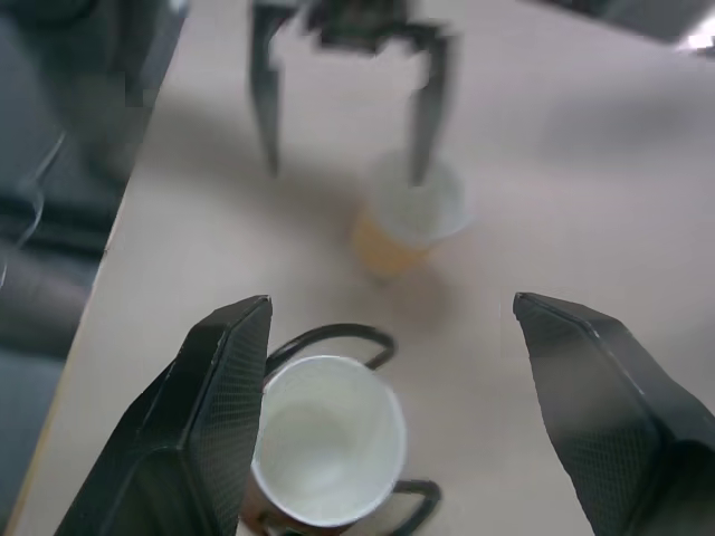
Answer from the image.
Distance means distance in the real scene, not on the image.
distance from point [322, 465] to point [535, 305] is roughly 207 mm
Between point [620, 399] and point [618, 360], the distance is 6 mm.
Taking depth into account, point [675, 386] and point [422, 114] are 182 mm apart.
From where the picture was taken, point [620, 399] is about 66 mm away.
Relative to the camera, point [51, 172] sits at a depth of 1020 mm.
The depth at point [535, 305] is 94 mm.
In this image, the depth of point [675, 386] is roughly 64 mm.
Of point [422, 114] and point [618, 360], the one nearer the lens is point [618, 360].
